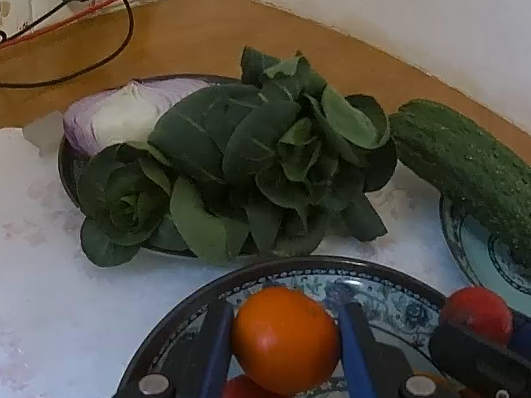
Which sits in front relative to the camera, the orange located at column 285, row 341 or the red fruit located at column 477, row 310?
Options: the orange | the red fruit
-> the orange
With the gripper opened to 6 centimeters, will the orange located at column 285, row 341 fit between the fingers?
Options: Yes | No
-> Yes
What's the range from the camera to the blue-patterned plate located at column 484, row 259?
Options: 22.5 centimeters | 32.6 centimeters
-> 22.5 centimeters
